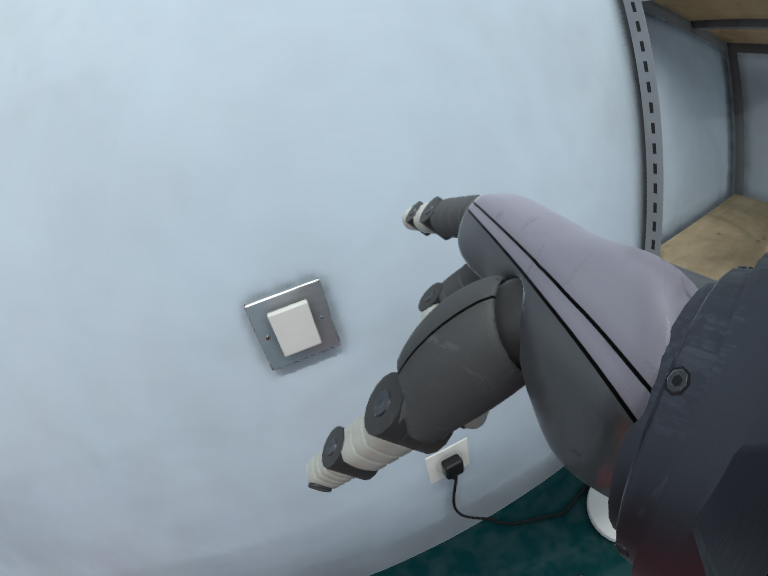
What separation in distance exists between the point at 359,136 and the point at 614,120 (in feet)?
1.483

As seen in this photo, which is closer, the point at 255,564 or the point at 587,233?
the point at 587,233

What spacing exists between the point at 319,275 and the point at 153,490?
402 mm

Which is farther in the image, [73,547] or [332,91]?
[73,547]

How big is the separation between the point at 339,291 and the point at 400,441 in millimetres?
304

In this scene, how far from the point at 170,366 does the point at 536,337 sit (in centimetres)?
39.7

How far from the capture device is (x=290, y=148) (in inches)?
12.69

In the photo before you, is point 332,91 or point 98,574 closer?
point 332,91

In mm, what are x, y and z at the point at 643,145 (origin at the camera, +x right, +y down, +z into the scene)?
(496, -272, 518)

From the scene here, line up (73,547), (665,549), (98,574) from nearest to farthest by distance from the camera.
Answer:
(665,549)
(73,547)
(98,574)

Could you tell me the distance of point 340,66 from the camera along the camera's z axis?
0.310 m

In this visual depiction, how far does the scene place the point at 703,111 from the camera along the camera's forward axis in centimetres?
59.4

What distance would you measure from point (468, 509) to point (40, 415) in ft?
2.659

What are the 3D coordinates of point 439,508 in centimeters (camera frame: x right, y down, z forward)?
(11.3, 44.9, 62.7)

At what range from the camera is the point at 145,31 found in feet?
0.736

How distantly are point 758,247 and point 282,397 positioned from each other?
989 mm

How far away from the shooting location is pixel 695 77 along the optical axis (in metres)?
0.545

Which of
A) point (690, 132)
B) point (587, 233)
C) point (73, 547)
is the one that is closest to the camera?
point (587, 233)

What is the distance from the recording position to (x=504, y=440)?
24.36 inches

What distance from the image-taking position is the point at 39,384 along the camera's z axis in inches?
10.98

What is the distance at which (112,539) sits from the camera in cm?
37.7

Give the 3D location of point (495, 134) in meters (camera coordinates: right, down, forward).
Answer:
(0.138, -0.190, 0.399)

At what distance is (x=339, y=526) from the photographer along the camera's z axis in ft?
1.763
